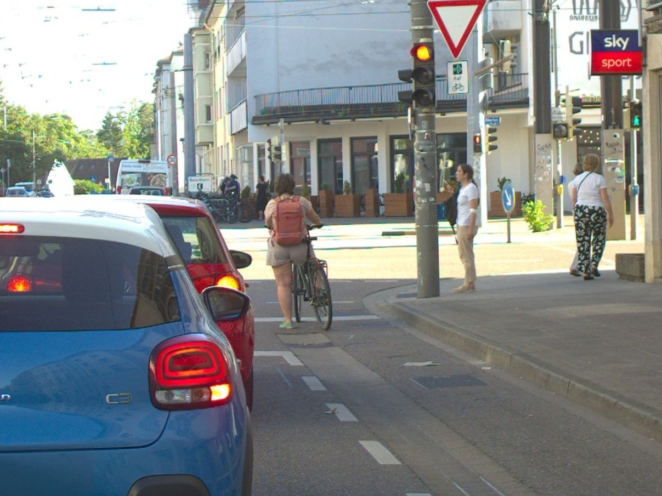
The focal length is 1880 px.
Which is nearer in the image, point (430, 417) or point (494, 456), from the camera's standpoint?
point (494, 456)

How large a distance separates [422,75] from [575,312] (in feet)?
182

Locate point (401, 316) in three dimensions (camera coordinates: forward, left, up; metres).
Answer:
(21.51, -0.81, -0.77)

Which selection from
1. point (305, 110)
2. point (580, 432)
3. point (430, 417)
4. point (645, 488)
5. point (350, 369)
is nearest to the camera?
point (645, 488)

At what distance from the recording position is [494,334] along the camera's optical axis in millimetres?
17255

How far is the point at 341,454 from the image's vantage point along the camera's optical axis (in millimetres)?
10872

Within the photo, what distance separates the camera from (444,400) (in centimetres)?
1350

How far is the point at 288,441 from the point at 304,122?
62.6 meters

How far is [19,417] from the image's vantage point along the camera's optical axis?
5.57 meters

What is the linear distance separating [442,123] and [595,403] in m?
56.9

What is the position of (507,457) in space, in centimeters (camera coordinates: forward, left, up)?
(1069, -99, -118)

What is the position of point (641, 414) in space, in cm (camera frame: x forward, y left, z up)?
(1165, -191, -101)

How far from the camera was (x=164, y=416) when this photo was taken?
5.68 m

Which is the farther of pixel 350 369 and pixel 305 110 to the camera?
pixel 305 110

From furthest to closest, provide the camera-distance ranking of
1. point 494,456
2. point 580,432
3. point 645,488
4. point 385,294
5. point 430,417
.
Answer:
point 385,294
point 430,417
point 580,432
point 494,456
point 645,488

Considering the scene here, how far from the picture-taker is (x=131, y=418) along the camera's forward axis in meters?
5.64

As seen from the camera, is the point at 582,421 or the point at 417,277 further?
the point at 417,277

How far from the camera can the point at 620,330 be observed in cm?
1715

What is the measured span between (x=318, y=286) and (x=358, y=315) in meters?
0.90

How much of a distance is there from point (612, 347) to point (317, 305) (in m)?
6.27

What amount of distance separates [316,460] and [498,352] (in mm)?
6010

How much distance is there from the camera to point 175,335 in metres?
5.89

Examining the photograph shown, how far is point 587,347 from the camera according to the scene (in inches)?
620
